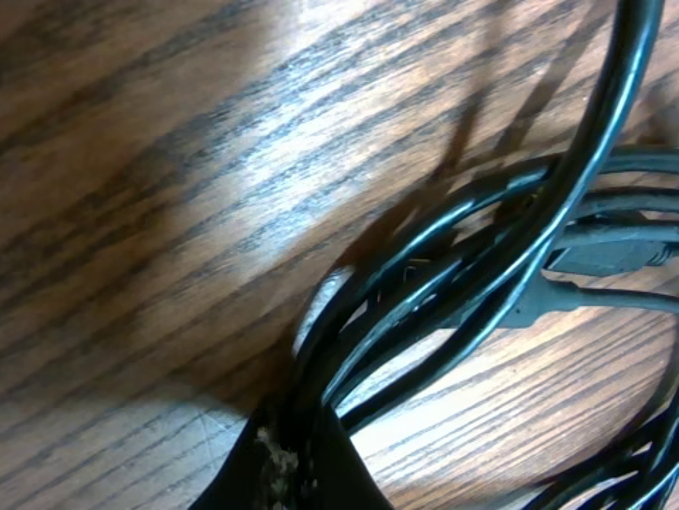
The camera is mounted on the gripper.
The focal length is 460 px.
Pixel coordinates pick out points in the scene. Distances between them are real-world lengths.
Q: How far is pixel (532, 31) away from pixel (28, 54)?
A: 7.7 centimetres
Q: What is the distance between pixel (72, 421) and pixel (406, 193), measured point to point?
A: 7.4 centimetres
Q: how far away is pixel (184, 401) from the camera in this shot
A: 8.8 centimetres
Q: I want to know how far pixel (177, 231) is from pixel (184, 401).
A: 3.6 centimetres
